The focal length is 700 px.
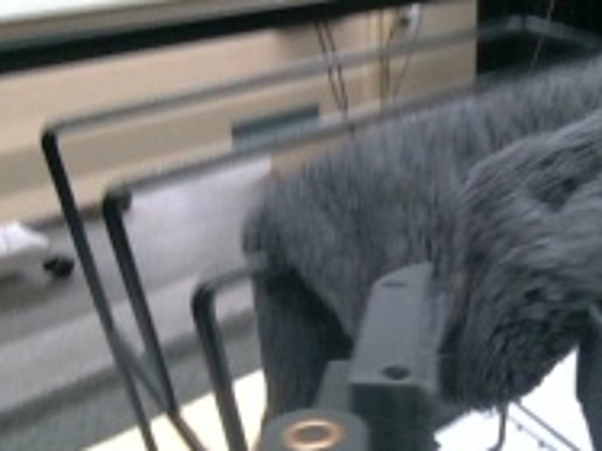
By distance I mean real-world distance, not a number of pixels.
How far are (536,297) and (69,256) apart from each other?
71.64 inches

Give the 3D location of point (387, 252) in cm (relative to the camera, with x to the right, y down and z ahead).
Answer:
(2.1, 0.7, 16.7)

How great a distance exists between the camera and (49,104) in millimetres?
1338

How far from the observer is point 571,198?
11.5cm

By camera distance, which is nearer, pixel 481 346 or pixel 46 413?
pixel 481 346

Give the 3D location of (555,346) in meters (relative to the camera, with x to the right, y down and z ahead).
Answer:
(0.039, 0.018, 0.101)

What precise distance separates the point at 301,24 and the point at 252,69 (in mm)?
379

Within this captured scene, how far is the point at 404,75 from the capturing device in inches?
63.38

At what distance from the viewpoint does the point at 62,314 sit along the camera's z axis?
5.484 feet

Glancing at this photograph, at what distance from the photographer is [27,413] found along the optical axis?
4.594 feet

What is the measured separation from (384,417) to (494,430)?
15.44 inches

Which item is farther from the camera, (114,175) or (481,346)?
(114,175)

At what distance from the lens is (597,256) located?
0.10 metres

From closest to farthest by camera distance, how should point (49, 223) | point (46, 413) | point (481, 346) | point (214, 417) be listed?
point (481, 346)
point (214, 417)
point (46, 413)
point (49, 223)

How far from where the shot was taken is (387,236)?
0.549ft

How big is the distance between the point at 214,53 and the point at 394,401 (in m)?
1.43

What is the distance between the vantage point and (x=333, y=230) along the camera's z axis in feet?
0.56

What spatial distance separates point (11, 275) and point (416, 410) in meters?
1.90

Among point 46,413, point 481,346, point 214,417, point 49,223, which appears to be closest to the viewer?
point 481,346

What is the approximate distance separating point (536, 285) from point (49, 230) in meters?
1.93

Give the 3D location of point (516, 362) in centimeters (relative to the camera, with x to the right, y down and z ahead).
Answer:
(3.4, 2.2, 10.5)

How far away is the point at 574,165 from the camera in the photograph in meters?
0.12
